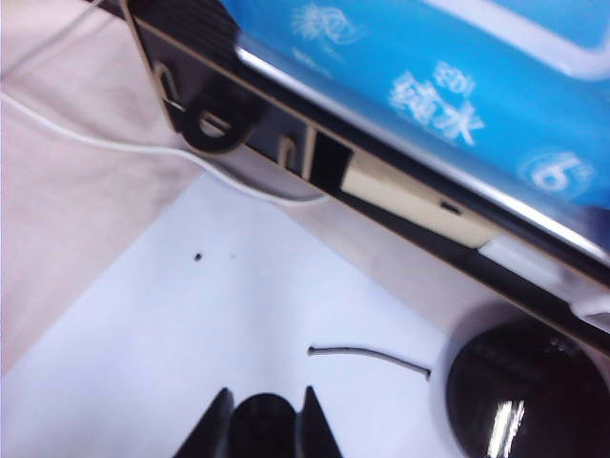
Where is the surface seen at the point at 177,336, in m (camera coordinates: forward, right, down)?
(0.271, -0.083, 0.068)

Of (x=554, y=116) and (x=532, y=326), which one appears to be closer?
(x=554, y=116)

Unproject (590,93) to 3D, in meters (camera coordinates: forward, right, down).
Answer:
(0.154, 0.099, -0.047)

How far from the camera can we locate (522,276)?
0.26 meters

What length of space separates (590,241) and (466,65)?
0.09m

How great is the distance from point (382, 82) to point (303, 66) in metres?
0.04

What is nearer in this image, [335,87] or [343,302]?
[335,87]

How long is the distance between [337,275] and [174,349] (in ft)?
0.37

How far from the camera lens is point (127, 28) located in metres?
0.34

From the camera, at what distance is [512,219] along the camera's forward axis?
194 mm

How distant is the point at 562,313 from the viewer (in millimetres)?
254

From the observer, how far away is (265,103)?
0.21 m

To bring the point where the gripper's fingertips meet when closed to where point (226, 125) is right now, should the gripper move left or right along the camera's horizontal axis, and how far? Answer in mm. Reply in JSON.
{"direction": "left", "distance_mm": 38}

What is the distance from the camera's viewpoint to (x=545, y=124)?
156 millimetres

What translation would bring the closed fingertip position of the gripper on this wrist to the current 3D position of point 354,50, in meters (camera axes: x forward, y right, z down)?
(0.072, 0.026, -0.105)

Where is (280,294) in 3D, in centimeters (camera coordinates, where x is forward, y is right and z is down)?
(28.4, -2.0, 4.4)

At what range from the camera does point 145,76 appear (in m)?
0.33

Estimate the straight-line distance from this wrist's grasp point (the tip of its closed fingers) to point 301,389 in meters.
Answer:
0.18

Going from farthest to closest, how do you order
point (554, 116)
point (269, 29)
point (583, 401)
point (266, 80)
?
point (583, 401) > point (266, 80) > point (269, 29) > point (554, 116)

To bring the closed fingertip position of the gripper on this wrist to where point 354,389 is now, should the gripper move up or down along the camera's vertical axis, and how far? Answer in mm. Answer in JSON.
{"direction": "down", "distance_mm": 63}

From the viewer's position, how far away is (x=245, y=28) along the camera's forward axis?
0.641 feet

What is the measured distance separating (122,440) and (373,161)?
0.21 meters

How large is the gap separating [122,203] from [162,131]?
0.06m

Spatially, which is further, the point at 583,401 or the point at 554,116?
the point at 583,401

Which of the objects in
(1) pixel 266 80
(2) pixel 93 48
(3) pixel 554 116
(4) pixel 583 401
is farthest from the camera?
(2) pixel 93 48

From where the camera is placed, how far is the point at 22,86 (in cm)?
31.7

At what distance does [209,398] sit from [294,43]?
0.669 feet
